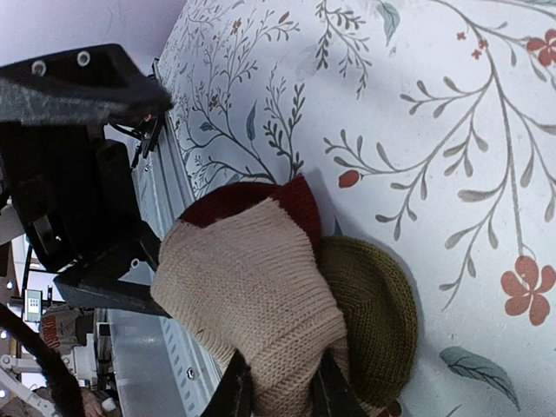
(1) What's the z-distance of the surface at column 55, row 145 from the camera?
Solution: Looks like 4.3 inches.
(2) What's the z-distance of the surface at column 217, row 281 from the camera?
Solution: Looks like 3.4 inches.
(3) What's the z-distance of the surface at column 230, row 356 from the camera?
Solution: Looks like 3.3 inches.
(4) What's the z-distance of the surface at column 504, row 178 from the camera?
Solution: Looks like 2.7 inches.
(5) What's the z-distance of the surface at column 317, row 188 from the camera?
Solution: Looks like 5.1 inches.
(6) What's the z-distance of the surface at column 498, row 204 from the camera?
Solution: Looks like 2.8 inches.
